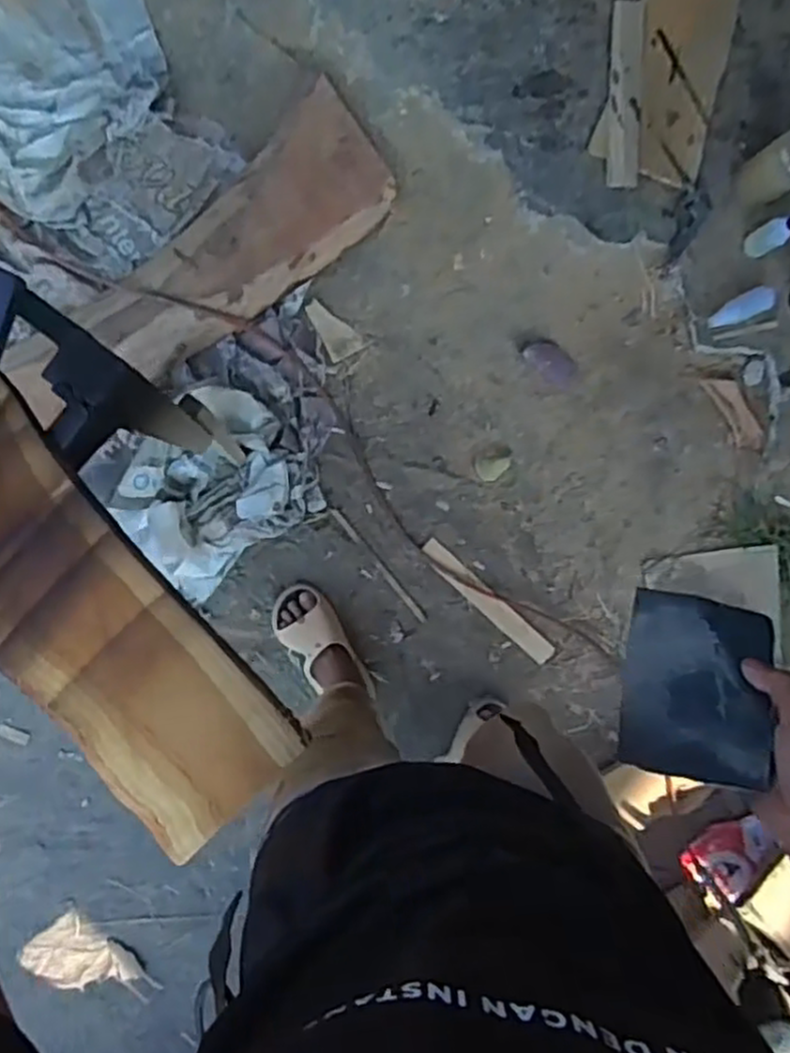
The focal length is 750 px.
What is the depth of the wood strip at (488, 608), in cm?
147.0
